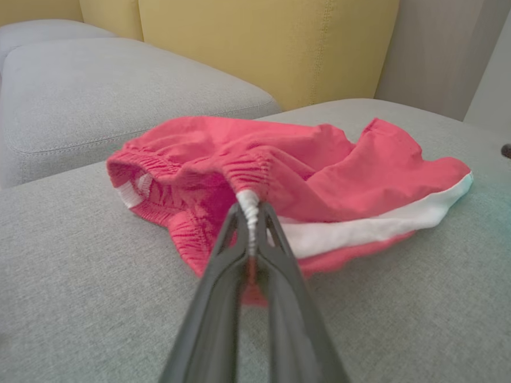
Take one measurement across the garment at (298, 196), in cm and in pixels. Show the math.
Actual size ~ 29.5 cm
Endpoints: (120, 196), (461, 196)
Apparent size = 461 - 120 = 341 px
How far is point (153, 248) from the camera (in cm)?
19.3
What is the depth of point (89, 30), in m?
1.493
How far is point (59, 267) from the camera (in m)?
0.178
